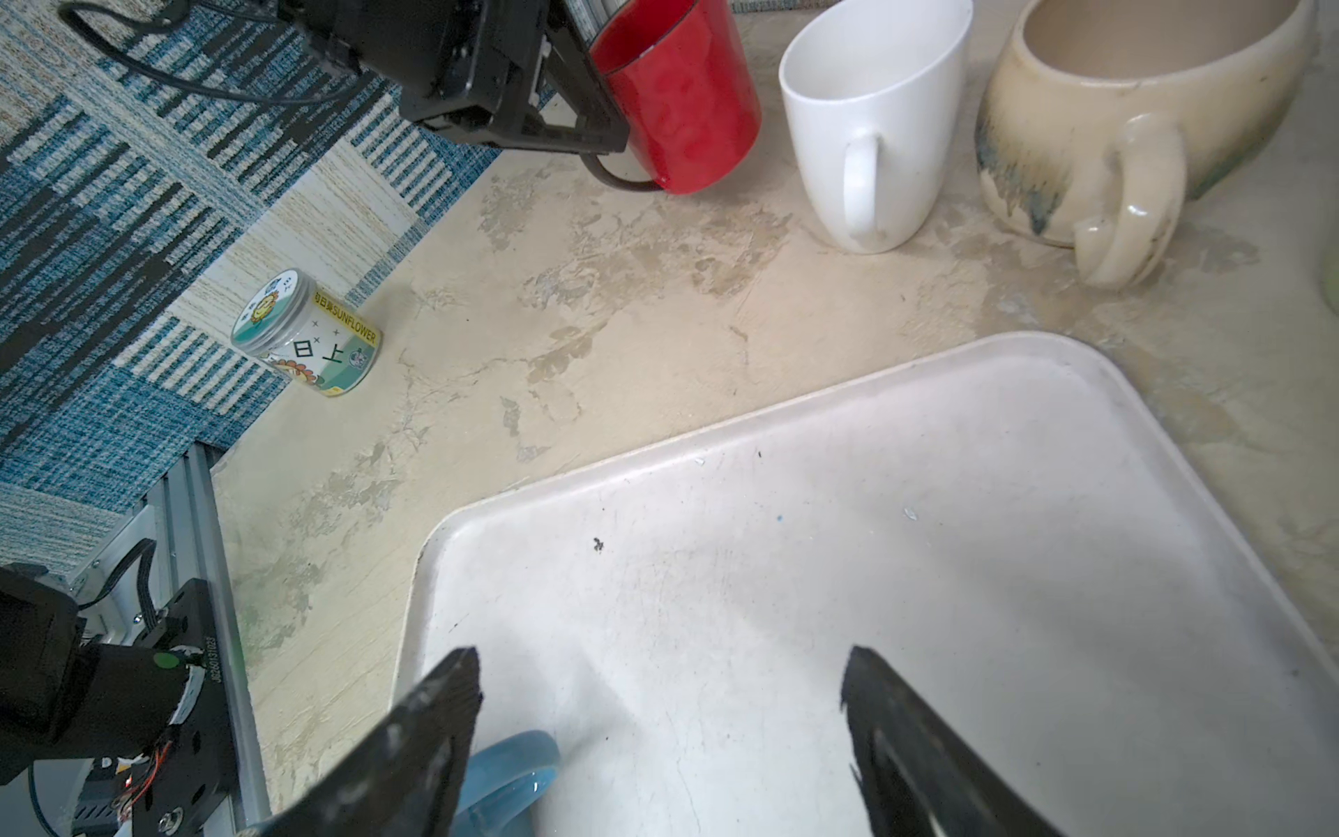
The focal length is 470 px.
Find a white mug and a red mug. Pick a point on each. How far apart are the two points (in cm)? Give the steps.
White mug: pixel (876, 59), depth ≈ 24.9 cm
Red mug: pixel (667, 54), depth ≈ 24.4 cm
Gap across the image ≈ 11.1 cm
Depth gap = 24.9 - 24.4 = 0.5 cm
Distance = sqrt(gap across the image^2 + depth gap^2) = sqrt(11.1^2 + 0.5^2) = 11.1 cm
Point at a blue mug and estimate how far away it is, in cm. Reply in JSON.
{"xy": [509, 771], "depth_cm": 18.0}
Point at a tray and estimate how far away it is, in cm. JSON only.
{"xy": [964, 513], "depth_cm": 20.2}
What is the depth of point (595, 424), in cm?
31.5
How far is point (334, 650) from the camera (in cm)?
31.7
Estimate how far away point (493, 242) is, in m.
0.48
